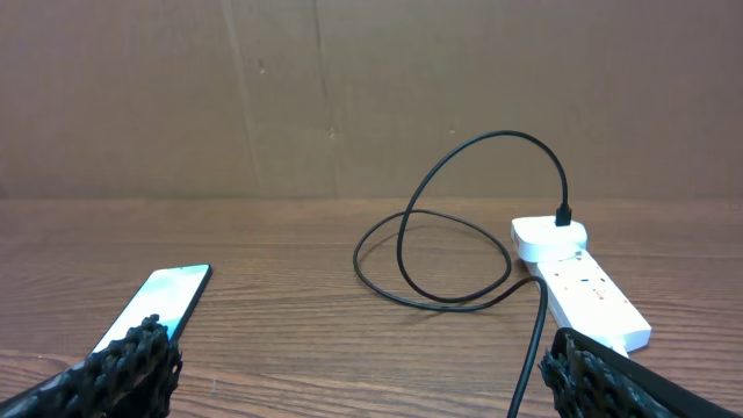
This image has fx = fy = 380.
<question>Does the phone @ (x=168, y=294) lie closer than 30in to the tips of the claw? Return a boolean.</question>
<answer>True</answer>
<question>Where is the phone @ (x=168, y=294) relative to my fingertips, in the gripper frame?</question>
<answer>Left 9.0in / down 7.7in / forward 10.7in</answer>
